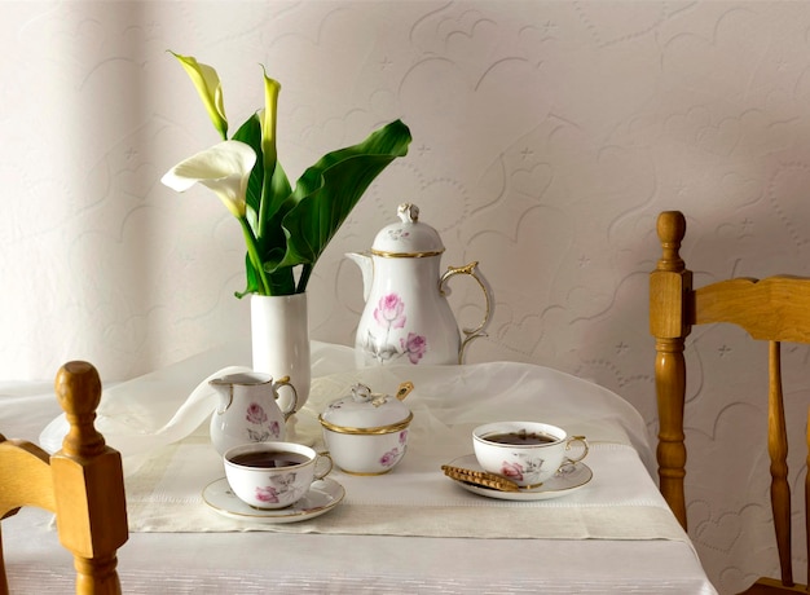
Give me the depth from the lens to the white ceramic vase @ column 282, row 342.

1.77 meters

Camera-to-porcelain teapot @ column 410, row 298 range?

1.83 meters

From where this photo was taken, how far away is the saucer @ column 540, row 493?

1.56 meters

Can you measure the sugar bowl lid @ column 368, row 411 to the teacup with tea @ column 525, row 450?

0.17 meters

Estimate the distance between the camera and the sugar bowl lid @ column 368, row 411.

1.63 meters

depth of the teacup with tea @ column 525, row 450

1.57 meters

